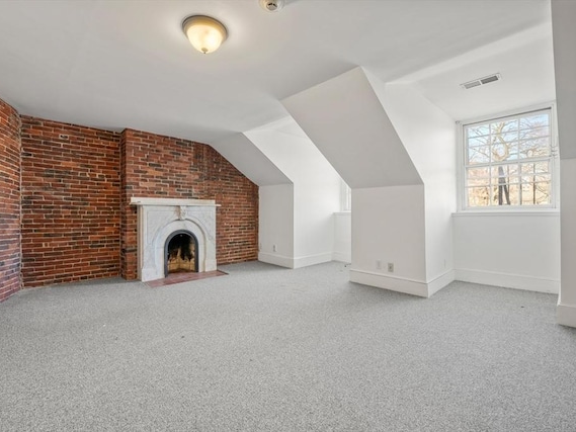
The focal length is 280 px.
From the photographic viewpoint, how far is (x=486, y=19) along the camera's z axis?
2.06 m

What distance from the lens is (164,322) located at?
8.83 feet

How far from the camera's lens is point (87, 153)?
422 centimetres

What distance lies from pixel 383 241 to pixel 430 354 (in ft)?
6.30

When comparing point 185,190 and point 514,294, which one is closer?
point 514,294

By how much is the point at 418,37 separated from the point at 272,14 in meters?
1.17

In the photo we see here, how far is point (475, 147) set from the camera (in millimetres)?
4486

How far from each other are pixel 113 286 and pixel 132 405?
2.86 meters

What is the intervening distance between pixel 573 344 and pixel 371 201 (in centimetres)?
238

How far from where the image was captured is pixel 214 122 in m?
4.16

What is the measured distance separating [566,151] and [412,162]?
4.22 ft

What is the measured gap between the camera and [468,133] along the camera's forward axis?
4542 millimetres

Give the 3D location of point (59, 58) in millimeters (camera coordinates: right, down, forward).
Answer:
(-1988, -1370, 2381)

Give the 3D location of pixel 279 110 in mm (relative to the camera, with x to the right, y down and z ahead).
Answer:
(-115, -1395, 3742)

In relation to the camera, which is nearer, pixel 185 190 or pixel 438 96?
pixel 438 96

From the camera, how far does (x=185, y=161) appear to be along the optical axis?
16.4 ft

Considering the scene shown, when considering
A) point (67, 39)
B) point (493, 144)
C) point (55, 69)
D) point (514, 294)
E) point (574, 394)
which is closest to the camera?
point (574, 394)

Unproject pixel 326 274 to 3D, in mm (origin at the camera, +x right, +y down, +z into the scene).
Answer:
(632, 979, 4741)

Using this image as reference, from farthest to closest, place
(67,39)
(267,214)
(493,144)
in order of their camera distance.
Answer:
1. (267,214)
2. (493,144)
3. (67,39)

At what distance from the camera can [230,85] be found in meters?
2.99

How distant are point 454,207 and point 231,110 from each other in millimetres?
3635

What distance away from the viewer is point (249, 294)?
3.60m

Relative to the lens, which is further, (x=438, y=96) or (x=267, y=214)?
(x=267, y=214)
